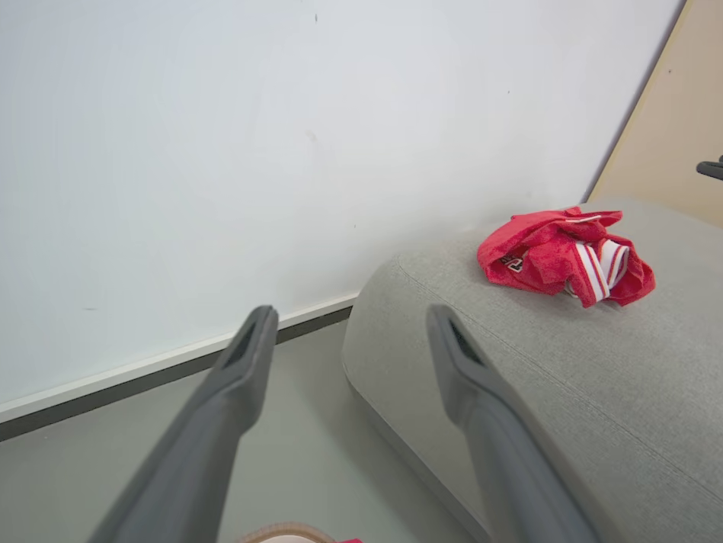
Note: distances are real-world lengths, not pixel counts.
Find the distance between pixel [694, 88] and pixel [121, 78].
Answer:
Looks like 157.2 cm.
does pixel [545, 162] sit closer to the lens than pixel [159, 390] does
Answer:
No
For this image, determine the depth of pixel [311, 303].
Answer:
Approximately 82.4 cm.
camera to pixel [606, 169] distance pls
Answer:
Approximately 144.7 cm.
